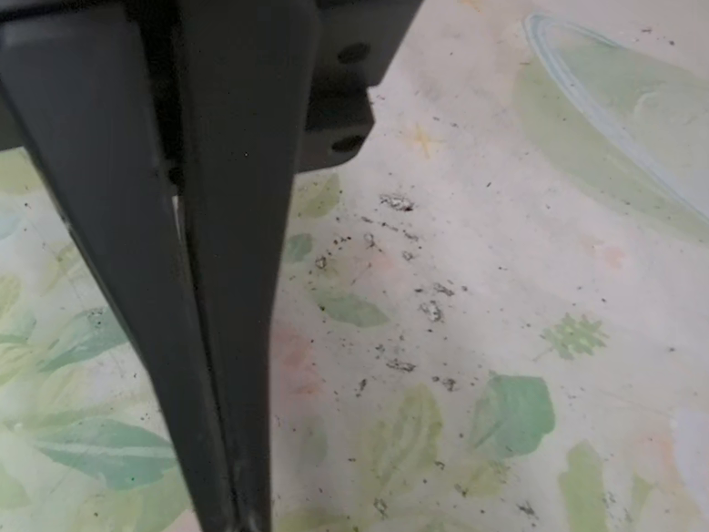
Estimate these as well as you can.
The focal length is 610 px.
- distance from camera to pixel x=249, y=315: 92 millimetres
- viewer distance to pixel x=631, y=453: 284 millimetres
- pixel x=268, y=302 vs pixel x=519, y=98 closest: pixel x=268, y=302
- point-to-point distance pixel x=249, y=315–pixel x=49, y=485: 153 millimetres
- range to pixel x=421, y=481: 244 millimetres
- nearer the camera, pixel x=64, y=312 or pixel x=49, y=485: pixel x=49, y=485
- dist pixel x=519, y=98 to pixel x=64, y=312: 327 millimetres
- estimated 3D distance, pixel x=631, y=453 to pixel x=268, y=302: 238 millimetres
